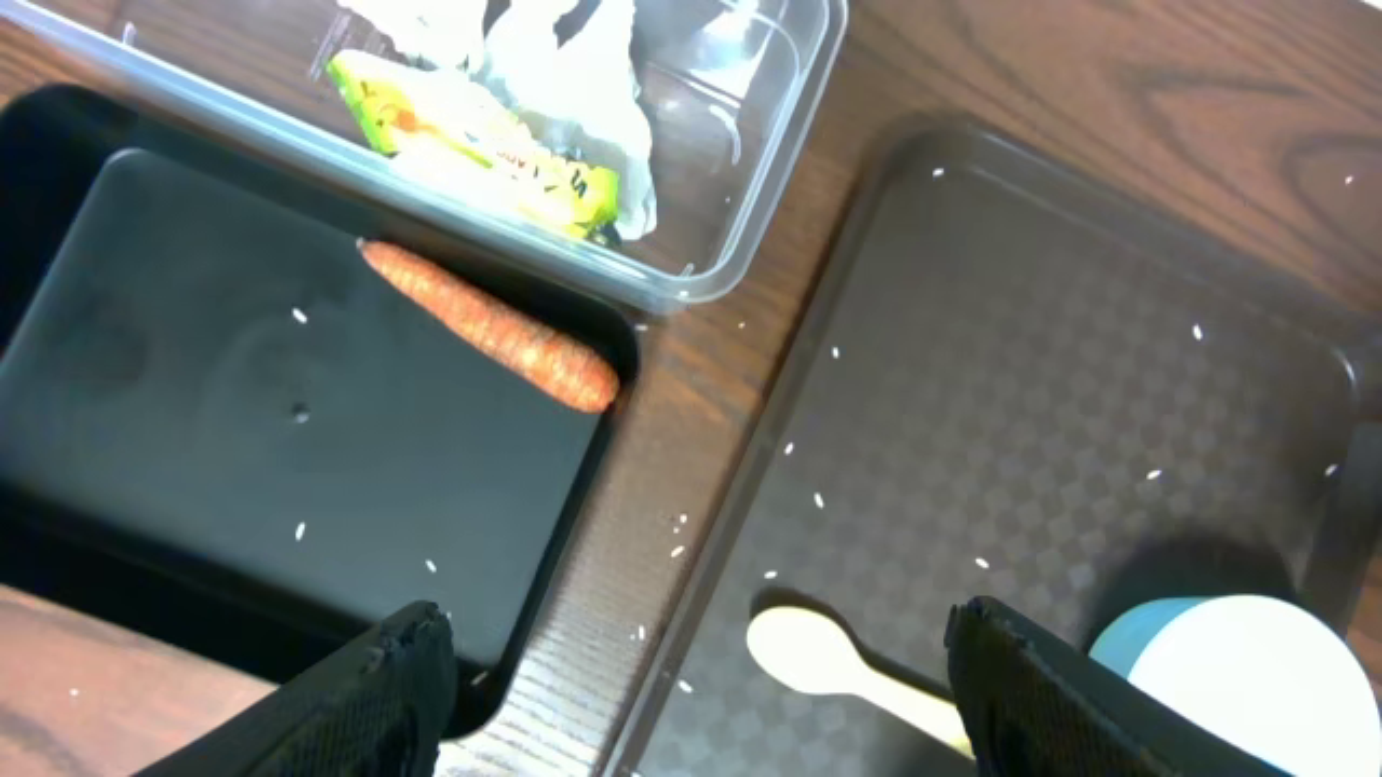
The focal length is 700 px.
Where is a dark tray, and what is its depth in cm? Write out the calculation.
Position in the image: (212, 421)
Edges: (165, 640), (338, 193)
Size in pixels = √((338 - 165)² + (640 - 193)²) = 479 px
Actual size ≈ 20.0 cm
Depth = focal length × actual size / size in pixels = 700 × 20.0 / 479 = 29.2 cm
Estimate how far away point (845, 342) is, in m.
0.338
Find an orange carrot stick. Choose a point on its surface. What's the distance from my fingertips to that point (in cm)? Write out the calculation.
Where the fingertips would meet: pixel (689, 638), depth ≈ 9.5 cm
Orange carrot stick: pixel (558, 365), depth ≈ 29.8 cm
Forward = object depth - fingertip depth = 29.8 - 9.5 = 20.3 cm
Right of the fingertips ≈ -5.8 cm
Down from the fingertips ≈ -4.4 cm
Distance = √(forward² + right² + down²) = √(20.3² + (-5.8)² + (-4.4)²) = 21.6 cm
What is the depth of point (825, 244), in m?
0.343
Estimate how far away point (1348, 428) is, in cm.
35.7
